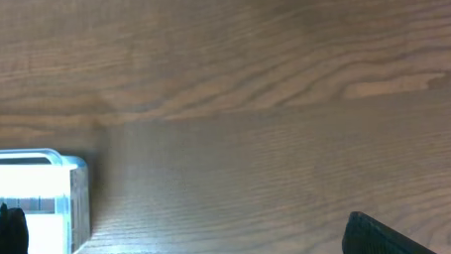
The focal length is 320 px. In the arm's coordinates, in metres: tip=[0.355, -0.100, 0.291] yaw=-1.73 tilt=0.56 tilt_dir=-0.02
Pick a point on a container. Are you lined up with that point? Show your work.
Container: at (58, 244)
Going straight down, the gripper lands at: (207, 179)
Error right in the picture ≈ -0.154 m
Error up in the picture ≈ -0.065 m
Picture right, in the arm's axes = (cos(yaw), sin(yaw)) = (cos(-1.73), sin(-1.73)) = (-0.159, -0.987)
Picture up, in the arm's axes = (-sin(yaw), cos(yaw)) = (0.987, -0.159)
Move = error right × picture right + error up × picture up = -0.154 × (-0.159, -0.987) + (-0.065) × (0.987, -0.159) = (-0.040, 0.162) m
New position = tip + move = (0.355, -0.100) + (-0.040, 0.162) = (0.315, 0.062) m
Length of the move = √((-0.040)² + 0.162²) = 0.167 m
Lined up (within 0.02 m)? 0.167 ≥ 0.02, so no
